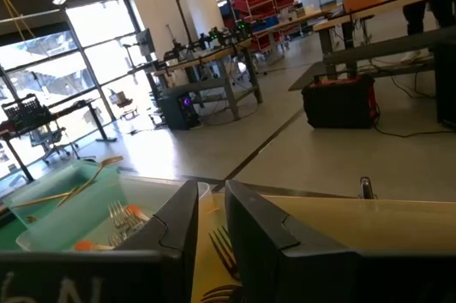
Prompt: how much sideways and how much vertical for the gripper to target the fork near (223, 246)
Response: Adjust 2.6 cm to the right and 16.0 cm down.

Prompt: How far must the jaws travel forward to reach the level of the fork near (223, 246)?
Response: Approximately 16.0 cm.

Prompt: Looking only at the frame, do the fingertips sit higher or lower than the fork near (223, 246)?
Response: In the frame, the fingertips appear higher than the fork near (223, 246).

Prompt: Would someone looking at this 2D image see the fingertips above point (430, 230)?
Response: Yes.

